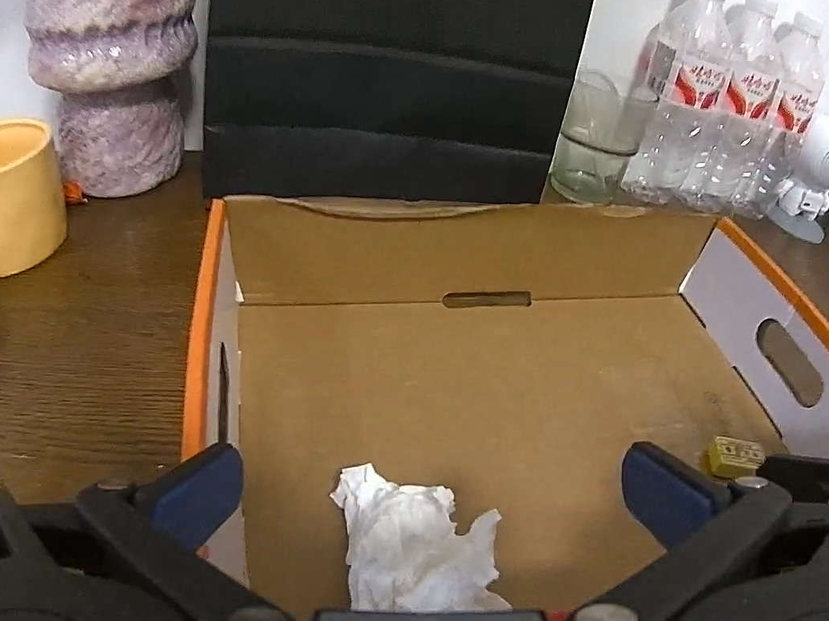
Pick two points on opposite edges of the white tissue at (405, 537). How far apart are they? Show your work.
Physical span ≈ 5.5 cm
Edges: (348, 539), (495, 534)
Span in the image = sqrt((495 - 348)^2 + (539 - 534)^2) = 147 px
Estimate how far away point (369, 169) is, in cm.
41.8
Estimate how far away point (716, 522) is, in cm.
8.1
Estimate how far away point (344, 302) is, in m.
0.35
